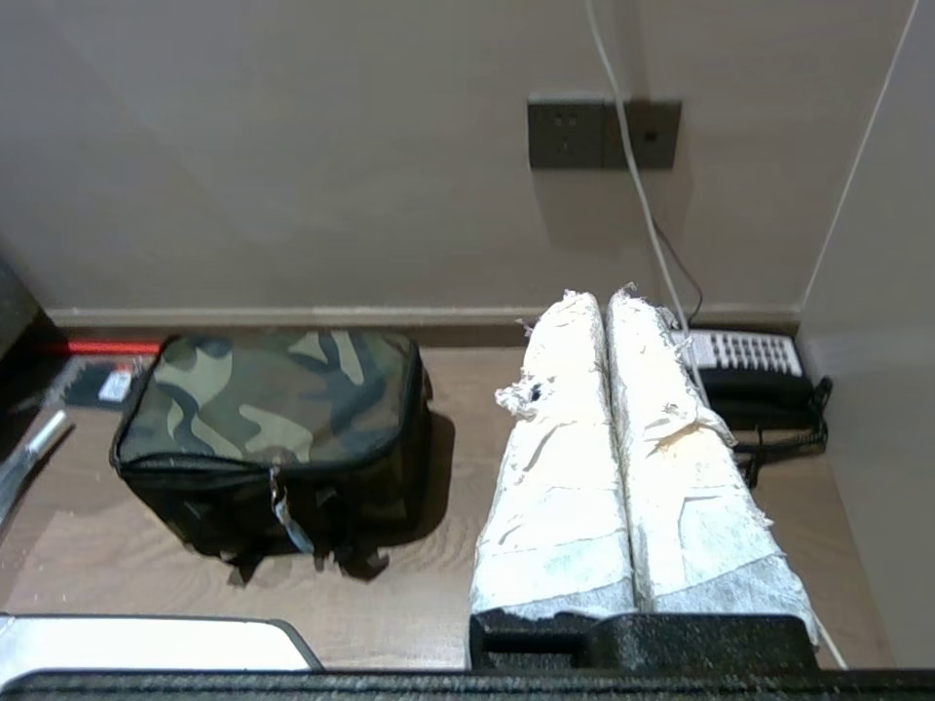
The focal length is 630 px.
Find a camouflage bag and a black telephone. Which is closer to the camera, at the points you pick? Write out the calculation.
Camouflage bag: pixel (270, 454), depth ≈ 67.6 cm
Black telephone: pixel (764, 392), depth ≈ 86.3 cm
Comparison: 67.6 < 86.3
Closer: camouflage bag
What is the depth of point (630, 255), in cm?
87.6
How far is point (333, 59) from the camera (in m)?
0.675
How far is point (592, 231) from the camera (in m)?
0.847
